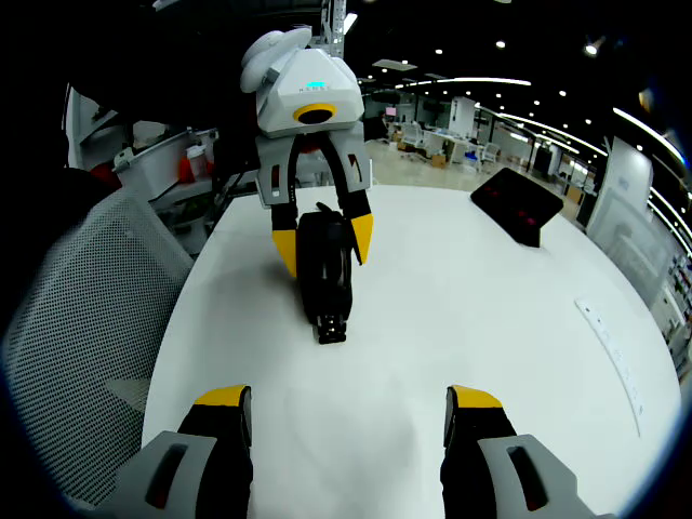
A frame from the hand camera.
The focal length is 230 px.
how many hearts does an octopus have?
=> Three
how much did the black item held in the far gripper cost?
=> Can't tell from the photo.
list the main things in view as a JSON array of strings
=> ["white table", "robot gripper with yellow fingertips", "black object held in the gripper", "black panel-like object on the table", "long white strip", "grey mesh surface", "office chairs", "ceiling lights"]
how far away is the tape measure located at column 325, row 268 from the camera in this shot
=> Approx. 0.192m.
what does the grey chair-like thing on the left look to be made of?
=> It looks like a woven mesh fabric.
